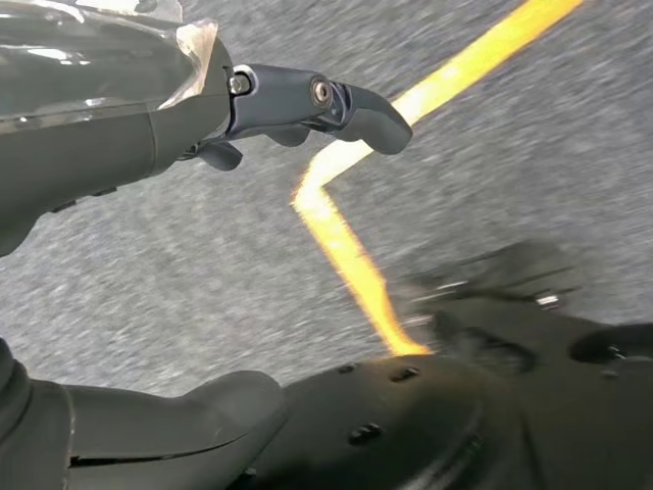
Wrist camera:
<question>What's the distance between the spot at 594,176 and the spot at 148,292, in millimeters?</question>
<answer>395</answer>
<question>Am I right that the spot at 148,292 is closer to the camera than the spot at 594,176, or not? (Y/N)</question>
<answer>N.</answer>
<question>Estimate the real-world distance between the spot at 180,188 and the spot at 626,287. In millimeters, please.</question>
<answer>376</answer>
